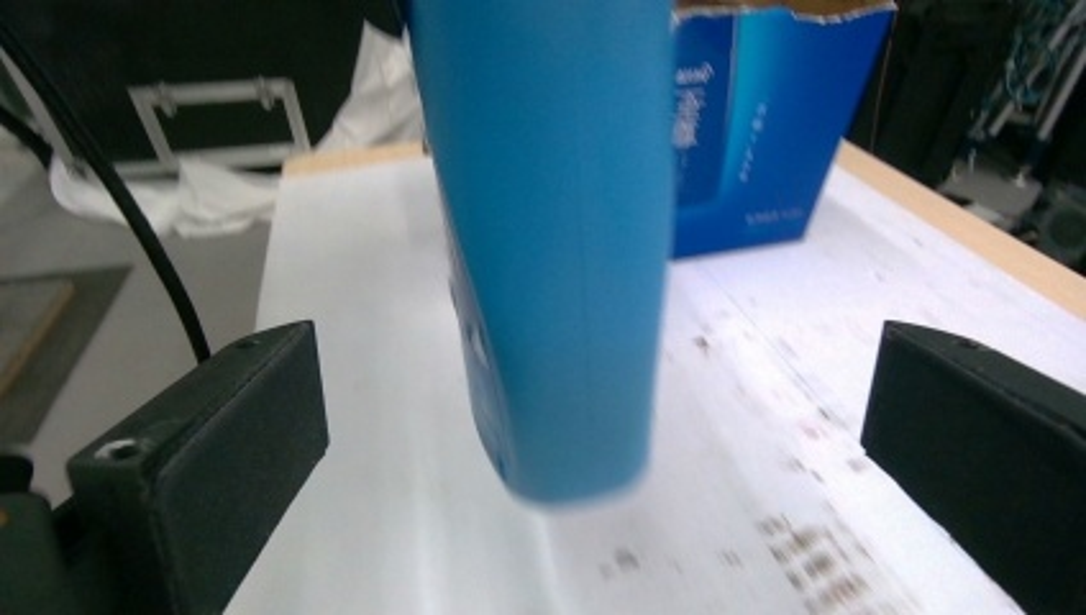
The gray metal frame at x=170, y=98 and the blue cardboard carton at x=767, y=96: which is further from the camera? The gray metal frame.
